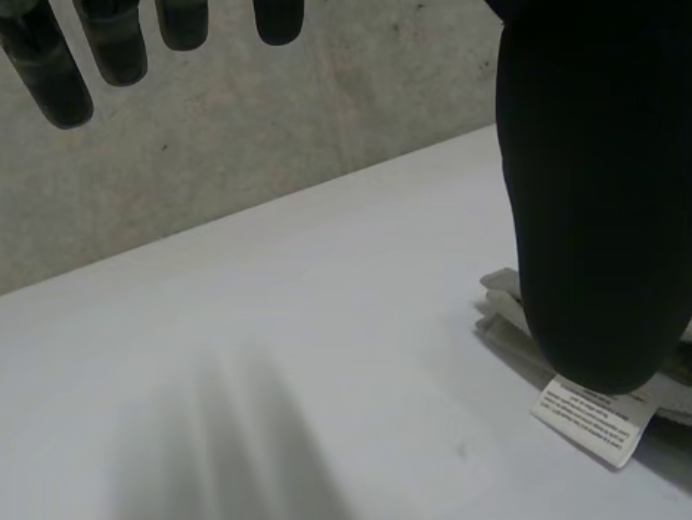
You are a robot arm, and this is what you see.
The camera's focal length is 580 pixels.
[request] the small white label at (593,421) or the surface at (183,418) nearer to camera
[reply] the small white label at (593,421)
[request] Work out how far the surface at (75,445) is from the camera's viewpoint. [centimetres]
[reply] 30.4 centimetres
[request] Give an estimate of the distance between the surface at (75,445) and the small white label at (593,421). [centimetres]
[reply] 25.7 centimetres
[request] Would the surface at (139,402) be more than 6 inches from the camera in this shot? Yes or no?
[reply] yes
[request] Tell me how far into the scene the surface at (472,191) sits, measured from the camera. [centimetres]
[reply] 53.1 centimetres
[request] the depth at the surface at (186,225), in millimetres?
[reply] 684 millimetres
